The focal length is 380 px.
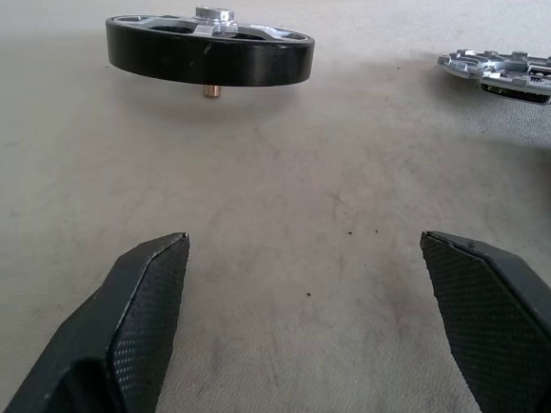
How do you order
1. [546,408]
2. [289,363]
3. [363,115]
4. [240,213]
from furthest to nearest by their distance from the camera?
[363,115] → [240,213] → [289,363] → [546,408]

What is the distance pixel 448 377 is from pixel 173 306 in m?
0.065

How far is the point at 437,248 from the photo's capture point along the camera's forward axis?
3.77 inches

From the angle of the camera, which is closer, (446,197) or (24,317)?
(24,317)

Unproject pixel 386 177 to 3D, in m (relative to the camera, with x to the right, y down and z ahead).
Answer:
(0.040, -0.010, 0.137)

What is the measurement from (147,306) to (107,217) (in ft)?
0.160

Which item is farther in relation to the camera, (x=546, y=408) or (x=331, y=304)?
(x=331, y=304)

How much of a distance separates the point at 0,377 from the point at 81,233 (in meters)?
0.041

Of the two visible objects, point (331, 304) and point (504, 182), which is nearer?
point (331, 304)

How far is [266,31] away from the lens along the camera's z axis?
0.154 metres

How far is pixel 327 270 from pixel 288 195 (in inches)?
1.24

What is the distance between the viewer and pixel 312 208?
0.122m

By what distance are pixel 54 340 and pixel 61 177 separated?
7.7 centimetres

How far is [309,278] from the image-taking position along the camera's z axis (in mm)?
103

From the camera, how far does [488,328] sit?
0.073 metres

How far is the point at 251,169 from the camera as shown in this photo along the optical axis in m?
0.133

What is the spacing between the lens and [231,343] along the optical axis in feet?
0.285

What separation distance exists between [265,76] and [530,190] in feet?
0.341

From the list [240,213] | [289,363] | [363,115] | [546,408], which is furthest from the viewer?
[363,115]

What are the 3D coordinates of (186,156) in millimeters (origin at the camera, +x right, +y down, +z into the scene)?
(-32, -18, 135)

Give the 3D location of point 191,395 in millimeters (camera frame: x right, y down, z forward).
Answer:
(-17, 40, 77)

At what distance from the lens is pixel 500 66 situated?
7.71 inches

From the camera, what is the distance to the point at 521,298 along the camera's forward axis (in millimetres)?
66
